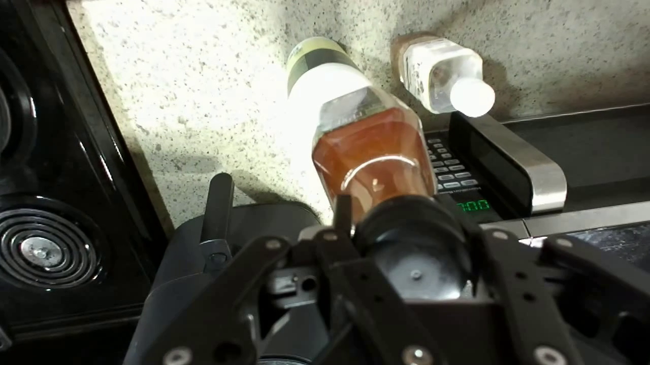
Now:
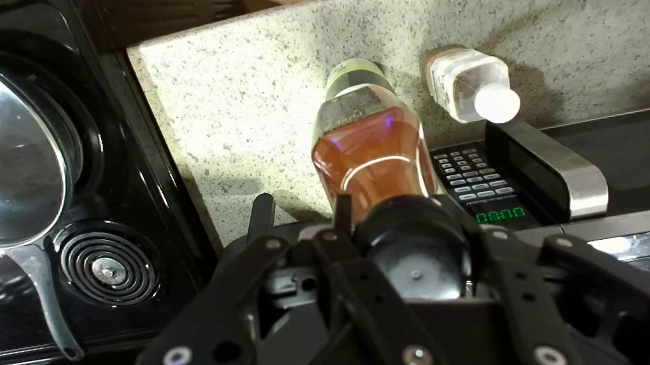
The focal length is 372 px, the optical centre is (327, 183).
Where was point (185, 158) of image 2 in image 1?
[134, 131]
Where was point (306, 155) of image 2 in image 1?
[269, 135]
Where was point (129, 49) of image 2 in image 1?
[69, 2]
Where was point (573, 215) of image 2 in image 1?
[533, 210]
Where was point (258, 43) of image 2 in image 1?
[222, 10]
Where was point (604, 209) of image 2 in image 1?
[562, 205]
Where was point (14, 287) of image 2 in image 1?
out of view
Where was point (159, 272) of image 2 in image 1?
[101, 254]
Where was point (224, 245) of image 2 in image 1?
[175, 226]
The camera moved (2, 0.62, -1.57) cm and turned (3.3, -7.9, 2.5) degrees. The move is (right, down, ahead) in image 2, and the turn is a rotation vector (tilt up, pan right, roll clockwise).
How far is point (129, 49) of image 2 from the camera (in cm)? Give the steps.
Same point in image 1: (69, 2)
Lens distortion: small
Without the rotation = (69, 2) rotated by (-3.3, 7.9, -2.5) degrees = (137, 50)
Shift in x = 137 - 129 = 8 px, too small to triangulate
Depth by eye ≈ 51.3 cm
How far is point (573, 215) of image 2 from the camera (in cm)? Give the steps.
Same point in image 1: (533, 210)
Lens distortion: small
Without the rotation = (533, 210) rotated by (-3.3, 7.9, -2.5) degrees = (609, 224)
Shift in x = 609 - 573 = 36 px
Pixels from centre = 609 - 327 = 282 px
Depth = (focal length * move right - pixels from centre * move ahead) / shift = (372 * 2 - 282 * (-1.57)) / 36 = (744 - (-442.74)) / 36 = 1186.74 / 36 = 33.0 cm
